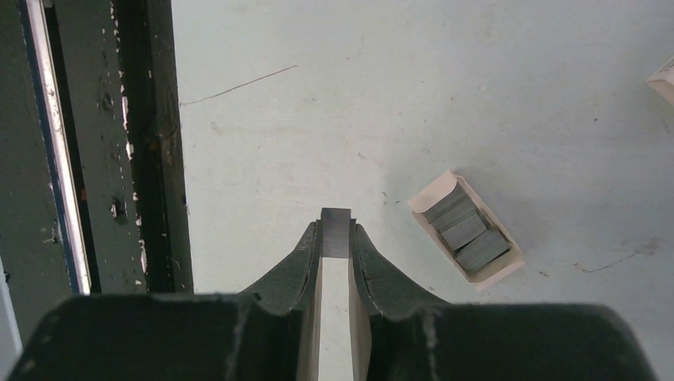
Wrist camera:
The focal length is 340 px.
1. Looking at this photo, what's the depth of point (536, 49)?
16.5 cm
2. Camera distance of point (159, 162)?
23.4 cm
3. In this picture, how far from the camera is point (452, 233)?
18.9 cm
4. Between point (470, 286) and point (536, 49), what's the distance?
13.2 cm
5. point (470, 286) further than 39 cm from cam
nope
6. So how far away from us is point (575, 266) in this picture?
18.8 cm
